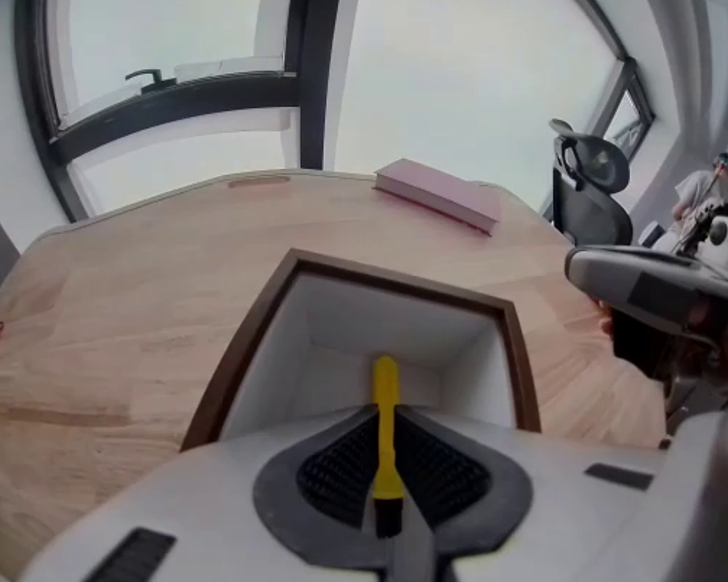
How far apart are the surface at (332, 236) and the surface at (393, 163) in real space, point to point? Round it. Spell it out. eleven inches
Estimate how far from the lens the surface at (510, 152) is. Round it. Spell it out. thirty-five inches
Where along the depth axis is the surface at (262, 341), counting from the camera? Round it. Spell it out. three inches
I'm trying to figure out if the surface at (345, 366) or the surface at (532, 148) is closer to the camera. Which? the surface at (345, 366)
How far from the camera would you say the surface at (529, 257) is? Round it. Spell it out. thirteen inches
